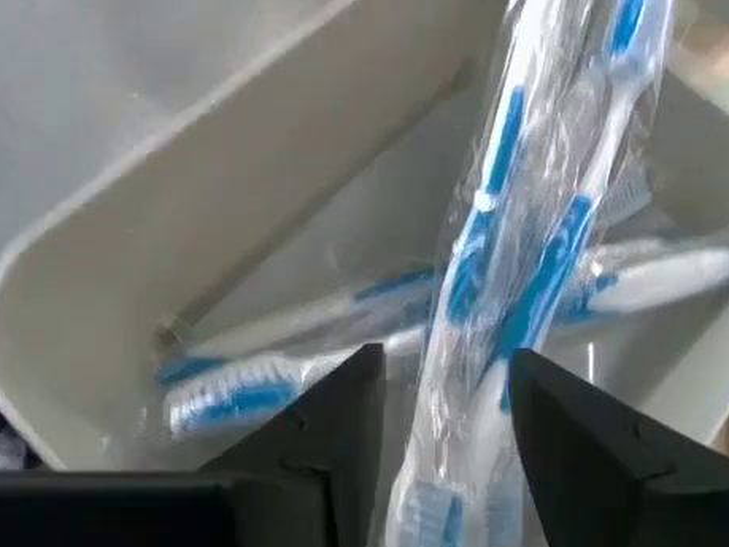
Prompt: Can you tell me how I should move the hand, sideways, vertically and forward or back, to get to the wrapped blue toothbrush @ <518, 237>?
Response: right 0.7 inches / up 0.9 inches / forward 1.2 inches

